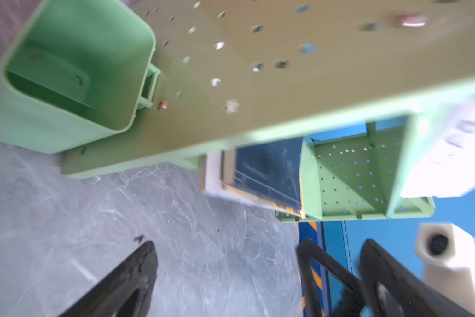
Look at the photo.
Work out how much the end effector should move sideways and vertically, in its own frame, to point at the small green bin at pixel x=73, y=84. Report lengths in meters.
Left 0.174 meters; up 0.036 meters
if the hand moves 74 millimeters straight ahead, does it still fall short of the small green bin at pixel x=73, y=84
Yes
